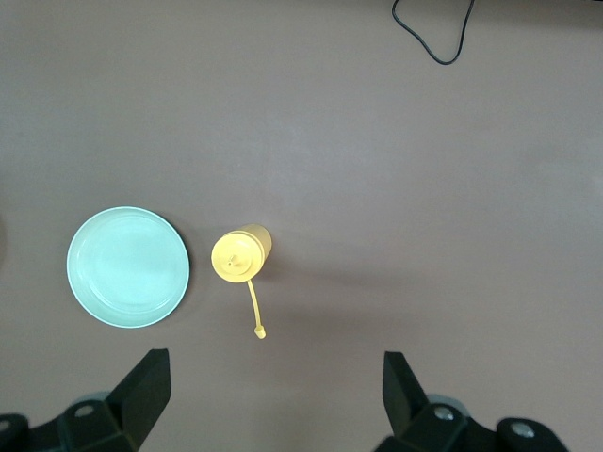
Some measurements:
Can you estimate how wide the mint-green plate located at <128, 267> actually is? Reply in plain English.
The mint-green plate located at <128, 267> measures 197 mm across.
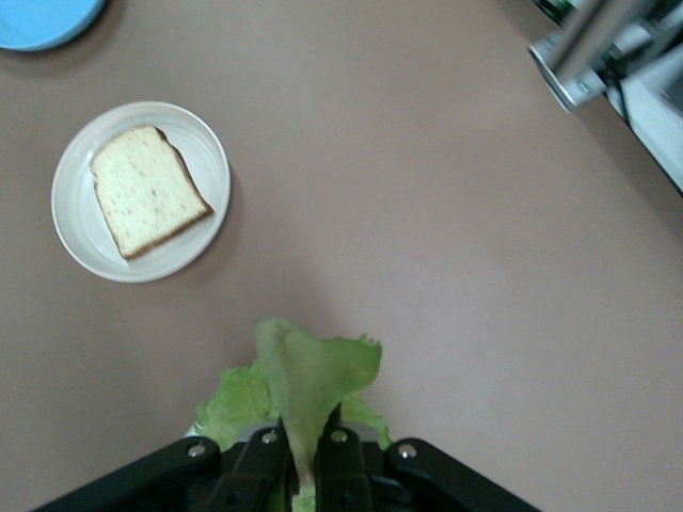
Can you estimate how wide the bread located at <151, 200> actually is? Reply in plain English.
The bread located at <151, 200> measures 103 mm across.
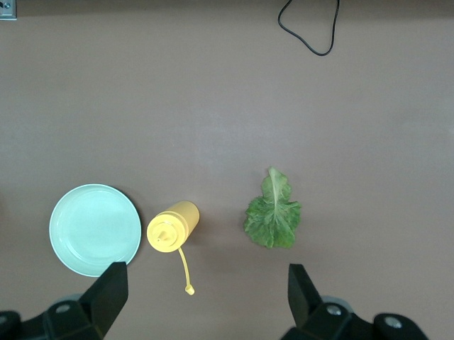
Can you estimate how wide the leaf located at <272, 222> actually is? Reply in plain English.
The leaf located at <272, 222> measures 108 mm across.
